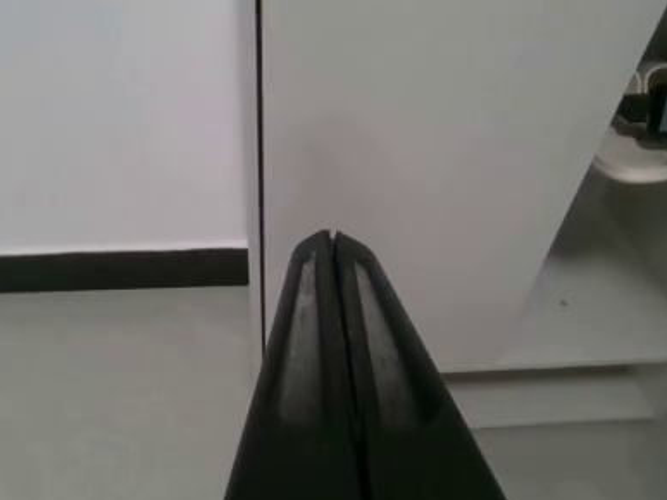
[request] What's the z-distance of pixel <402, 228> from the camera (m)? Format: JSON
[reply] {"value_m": 0.369}
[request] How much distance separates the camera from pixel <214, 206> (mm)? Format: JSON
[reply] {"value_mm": 616}
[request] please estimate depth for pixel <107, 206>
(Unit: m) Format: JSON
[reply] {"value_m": 0.594}
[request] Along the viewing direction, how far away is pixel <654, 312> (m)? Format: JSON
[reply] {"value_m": 0.557}
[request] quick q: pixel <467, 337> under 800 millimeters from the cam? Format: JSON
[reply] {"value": true}
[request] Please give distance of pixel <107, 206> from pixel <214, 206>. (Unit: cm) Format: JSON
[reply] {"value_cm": 11.6}
